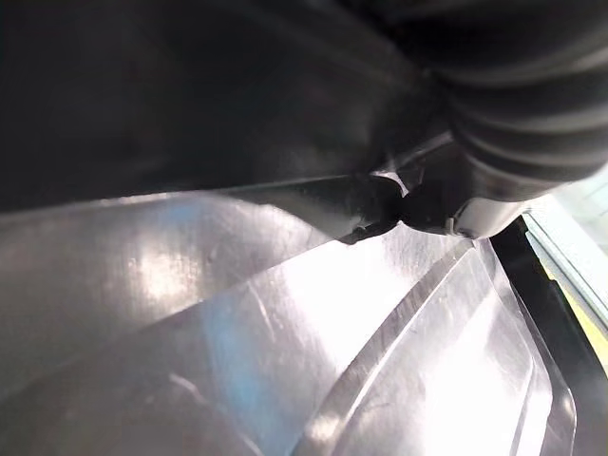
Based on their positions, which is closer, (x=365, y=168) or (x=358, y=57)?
(x=358, y=57)

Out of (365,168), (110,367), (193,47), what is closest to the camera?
(193,47)

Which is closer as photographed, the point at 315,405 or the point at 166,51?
the point at 166,51

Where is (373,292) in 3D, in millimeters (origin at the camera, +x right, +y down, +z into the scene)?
(24, 22, 113)

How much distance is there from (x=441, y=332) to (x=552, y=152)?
0.099m

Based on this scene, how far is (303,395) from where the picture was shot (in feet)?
0.314

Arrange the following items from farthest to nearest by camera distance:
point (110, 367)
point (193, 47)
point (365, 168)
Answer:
point (365, 168) → point (110, 367) → point (193, 47)

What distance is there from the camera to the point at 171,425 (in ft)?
0.242

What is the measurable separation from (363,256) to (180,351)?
70mm

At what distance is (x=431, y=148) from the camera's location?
8.5cm

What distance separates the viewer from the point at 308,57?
0.212 ft

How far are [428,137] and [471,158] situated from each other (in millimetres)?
24

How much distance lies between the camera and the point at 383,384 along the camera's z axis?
130 millimetres

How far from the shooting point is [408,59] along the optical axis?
67 millimetres

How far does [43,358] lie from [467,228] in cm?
13.0

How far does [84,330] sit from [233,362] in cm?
4.4

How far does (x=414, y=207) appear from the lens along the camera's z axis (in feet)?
0.334

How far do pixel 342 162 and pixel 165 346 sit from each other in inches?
3.95

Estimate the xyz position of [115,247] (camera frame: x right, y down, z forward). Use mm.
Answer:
(-51, 3, 75)

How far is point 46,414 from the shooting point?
0.278ft

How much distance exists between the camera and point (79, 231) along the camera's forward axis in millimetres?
83

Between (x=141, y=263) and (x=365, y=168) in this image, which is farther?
(x=365, y=168)

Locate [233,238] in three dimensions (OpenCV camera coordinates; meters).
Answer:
(-0.023, 0.001, 0.082)
